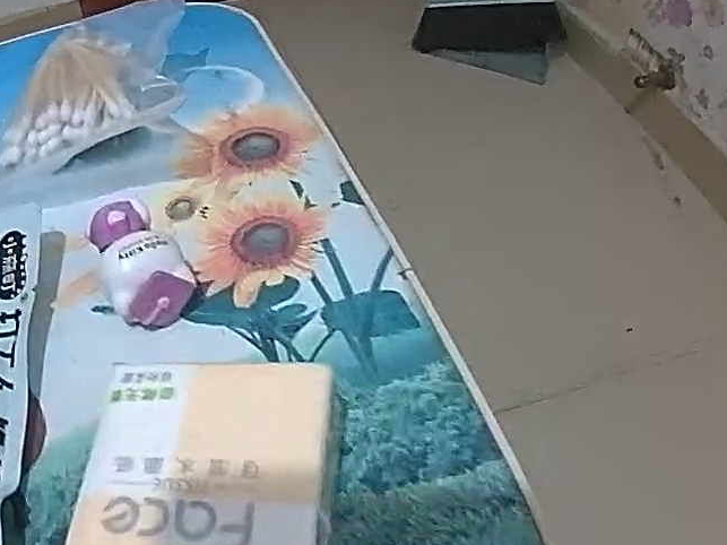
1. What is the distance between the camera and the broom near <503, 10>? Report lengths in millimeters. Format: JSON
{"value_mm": 1162}
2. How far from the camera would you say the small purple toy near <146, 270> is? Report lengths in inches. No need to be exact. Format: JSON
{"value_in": 7}
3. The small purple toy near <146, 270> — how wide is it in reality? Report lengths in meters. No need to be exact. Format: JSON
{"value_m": 0.02}
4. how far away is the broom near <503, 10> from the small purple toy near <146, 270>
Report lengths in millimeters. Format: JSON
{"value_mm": 1287}
